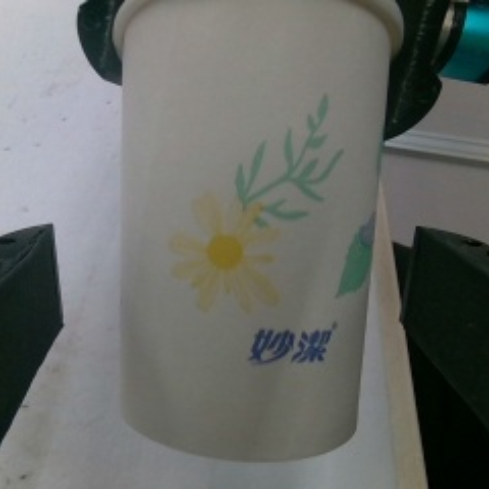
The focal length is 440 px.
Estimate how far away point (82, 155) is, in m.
0.277
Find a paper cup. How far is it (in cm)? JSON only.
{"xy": [255, 74], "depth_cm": 7.3}
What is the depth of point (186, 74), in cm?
7.6
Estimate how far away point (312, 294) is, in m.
0.078
